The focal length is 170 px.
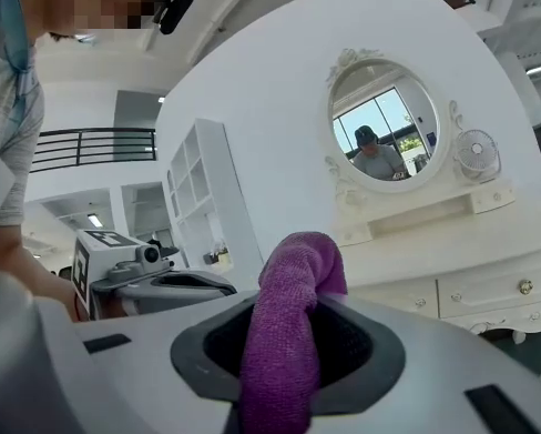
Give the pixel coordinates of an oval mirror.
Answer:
[385,134]

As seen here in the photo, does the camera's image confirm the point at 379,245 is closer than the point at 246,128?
Yes

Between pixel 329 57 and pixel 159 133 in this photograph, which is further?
pixel 159 133

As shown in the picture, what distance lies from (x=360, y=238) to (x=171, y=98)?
328.8 cm

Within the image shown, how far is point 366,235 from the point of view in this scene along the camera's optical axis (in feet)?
1.98

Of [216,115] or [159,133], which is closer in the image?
[216,115]

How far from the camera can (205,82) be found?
1.46m

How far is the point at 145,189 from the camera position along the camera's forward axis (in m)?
3.12

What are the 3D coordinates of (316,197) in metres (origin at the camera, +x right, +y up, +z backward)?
(0.242, 0.105, -0.856)

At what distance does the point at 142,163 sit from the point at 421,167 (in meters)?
4.03

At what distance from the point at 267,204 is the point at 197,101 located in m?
1.52

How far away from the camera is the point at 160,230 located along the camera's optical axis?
415.0 cm

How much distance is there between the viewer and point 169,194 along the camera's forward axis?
256.6cm

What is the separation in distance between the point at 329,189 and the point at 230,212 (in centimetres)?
72.8

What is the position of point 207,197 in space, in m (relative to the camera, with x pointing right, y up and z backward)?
(-0.454, 0.141, -1.185)

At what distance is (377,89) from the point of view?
546mm

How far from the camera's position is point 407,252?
1.296ft

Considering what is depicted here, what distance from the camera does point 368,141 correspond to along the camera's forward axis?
629mm
